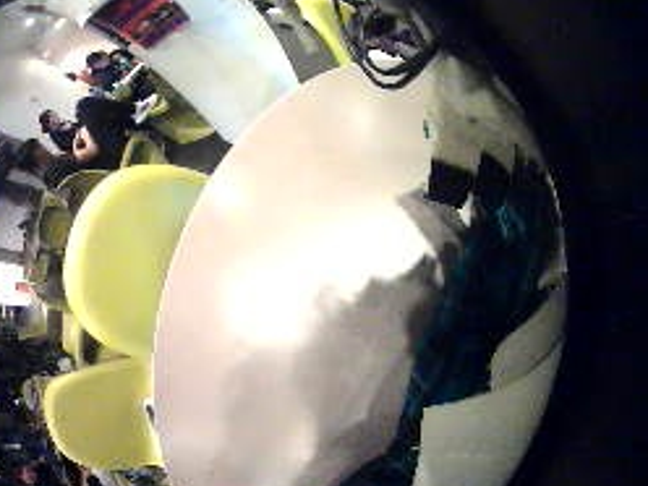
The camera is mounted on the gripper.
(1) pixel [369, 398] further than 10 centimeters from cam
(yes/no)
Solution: yes
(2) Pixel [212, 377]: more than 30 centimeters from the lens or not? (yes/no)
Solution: no
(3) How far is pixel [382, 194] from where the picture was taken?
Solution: 19 centimeters
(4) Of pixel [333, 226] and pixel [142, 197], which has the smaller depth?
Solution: pixel [333, 226]
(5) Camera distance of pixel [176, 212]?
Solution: 33 centimeters
